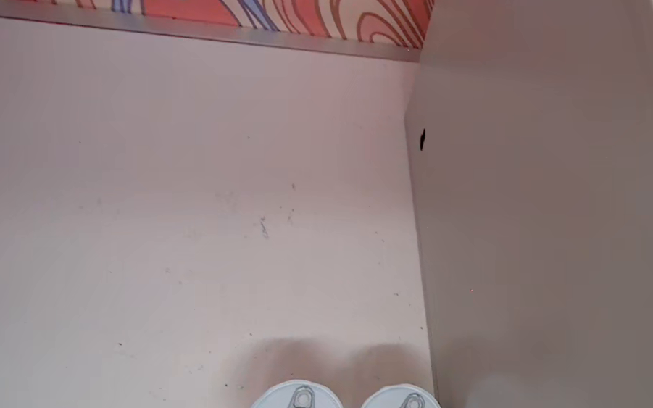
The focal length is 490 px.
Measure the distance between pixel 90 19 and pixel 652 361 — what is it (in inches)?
24.35

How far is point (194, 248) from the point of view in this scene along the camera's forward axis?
484 mm

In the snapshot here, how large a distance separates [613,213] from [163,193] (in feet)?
1.394

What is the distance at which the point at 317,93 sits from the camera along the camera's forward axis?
22.58 inches

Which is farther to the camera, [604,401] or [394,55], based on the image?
[394,55]

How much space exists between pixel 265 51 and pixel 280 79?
37mm

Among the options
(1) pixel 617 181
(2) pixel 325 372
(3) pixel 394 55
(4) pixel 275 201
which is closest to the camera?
(1) pixel 617 181

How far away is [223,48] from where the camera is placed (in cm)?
59.4

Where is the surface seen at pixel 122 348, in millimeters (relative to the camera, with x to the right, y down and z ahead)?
(-158, 113, 442)

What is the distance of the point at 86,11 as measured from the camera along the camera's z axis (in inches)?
24.18

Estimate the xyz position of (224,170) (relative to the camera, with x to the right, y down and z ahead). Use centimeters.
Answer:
(-9.1, -2.7, 52.3)

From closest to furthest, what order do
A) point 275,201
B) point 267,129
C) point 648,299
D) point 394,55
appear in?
point 648,299 < point 275,201 < point 267,129 < point 394,55

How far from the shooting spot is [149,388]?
42.7cm

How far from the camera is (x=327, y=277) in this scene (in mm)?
474

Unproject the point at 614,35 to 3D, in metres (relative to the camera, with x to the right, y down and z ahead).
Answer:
(0.106, -0.059, 0.168)

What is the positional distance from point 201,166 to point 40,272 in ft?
0.500

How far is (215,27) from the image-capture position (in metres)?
0.618

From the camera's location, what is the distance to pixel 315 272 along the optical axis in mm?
476

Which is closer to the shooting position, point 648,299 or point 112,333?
point 648,299

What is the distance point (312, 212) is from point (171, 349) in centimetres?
16.8

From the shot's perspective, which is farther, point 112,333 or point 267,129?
point 267,129

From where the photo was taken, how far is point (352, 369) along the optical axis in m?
0.433

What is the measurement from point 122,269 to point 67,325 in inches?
2.22
